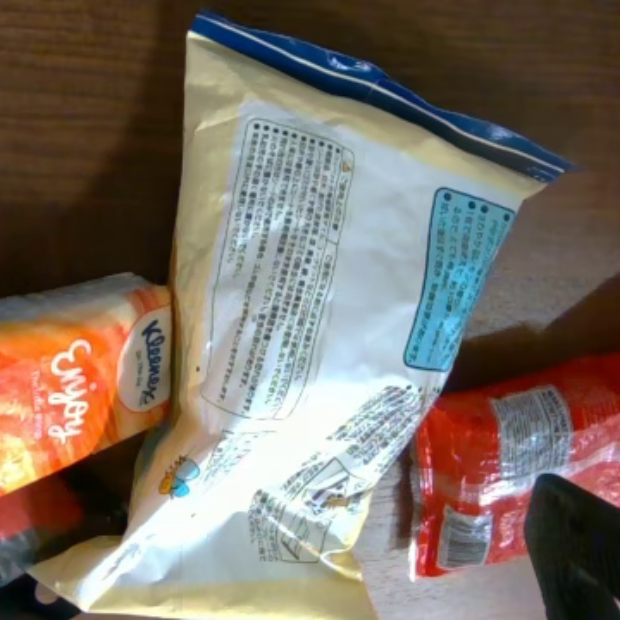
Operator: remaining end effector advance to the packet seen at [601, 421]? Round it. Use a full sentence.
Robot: The forward offset of the packet seen at [601, 421] from the gripper's fingertips along the approach axis is 11 centimetres.
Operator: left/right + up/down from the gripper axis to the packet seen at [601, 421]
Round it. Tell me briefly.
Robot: Shift 14 centimetres right and 7 centimetres down.
